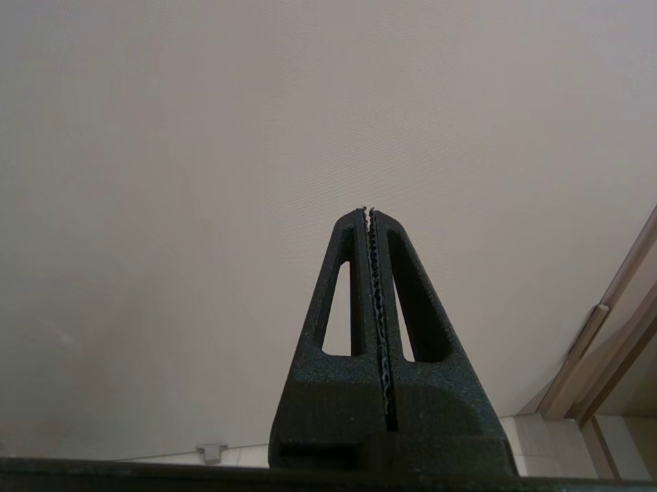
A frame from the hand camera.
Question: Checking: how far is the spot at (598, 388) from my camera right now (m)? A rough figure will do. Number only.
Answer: 0.73

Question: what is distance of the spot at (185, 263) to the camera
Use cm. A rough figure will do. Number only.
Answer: 48

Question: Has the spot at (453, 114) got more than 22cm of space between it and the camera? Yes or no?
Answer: Yes

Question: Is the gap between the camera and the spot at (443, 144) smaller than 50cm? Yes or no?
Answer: Yes

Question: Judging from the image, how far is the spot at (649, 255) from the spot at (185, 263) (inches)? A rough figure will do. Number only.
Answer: 22

